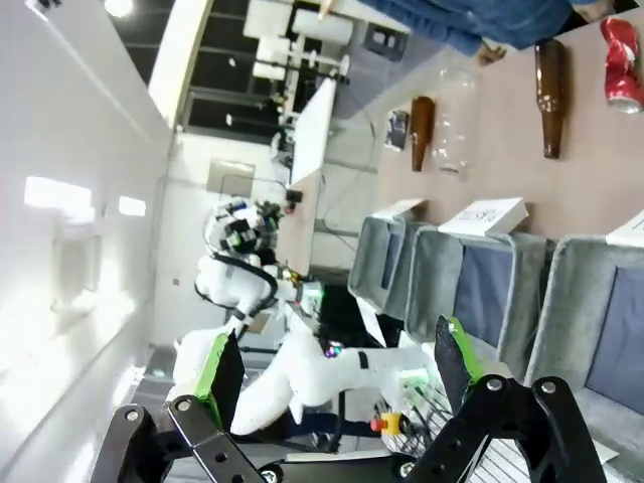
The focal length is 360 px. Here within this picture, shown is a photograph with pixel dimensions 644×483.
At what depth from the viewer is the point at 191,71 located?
217.59 inches

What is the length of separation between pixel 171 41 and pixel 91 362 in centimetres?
508.7

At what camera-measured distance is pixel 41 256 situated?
203.1 cm

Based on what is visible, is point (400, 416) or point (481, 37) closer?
point (481, 37)

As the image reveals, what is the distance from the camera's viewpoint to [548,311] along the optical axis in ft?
1.193

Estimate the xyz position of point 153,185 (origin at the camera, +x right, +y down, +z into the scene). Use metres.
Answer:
(-2.437, -0.912, 4.887)

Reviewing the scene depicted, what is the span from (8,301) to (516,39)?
2.610 meters

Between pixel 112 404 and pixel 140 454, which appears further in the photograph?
pixel 112 404

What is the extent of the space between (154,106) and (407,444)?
4771 millimetres

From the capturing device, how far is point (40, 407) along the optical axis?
186.7cm

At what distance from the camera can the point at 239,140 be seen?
5.822 m

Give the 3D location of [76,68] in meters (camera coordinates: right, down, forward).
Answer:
(-1.802, -1.323, 2.037)

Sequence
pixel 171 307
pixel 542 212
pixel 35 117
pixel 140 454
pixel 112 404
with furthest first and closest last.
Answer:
pixel 171 307, pixel 112 404, pixel 35 117, pixel 542 212, pixel 140 454

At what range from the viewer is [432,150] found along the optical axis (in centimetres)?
85.1

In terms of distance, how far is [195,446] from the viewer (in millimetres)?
82

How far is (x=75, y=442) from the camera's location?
2.441 meters

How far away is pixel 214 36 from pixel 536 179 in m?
6.496

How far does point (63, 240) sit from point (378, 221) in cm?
254.6

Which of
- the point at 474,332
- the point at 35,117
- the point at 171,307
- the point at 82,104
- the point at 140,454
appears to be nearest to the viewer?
the point at 140,454

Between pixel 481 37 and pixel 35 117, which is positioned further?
pixel 35 117

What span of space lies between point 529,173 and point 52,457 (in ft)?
10.944

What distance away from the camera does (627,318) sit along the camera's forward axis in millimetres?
323

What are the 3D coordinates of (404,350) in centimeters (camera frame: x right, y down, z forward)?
(23.4, 29.1, 100.2)
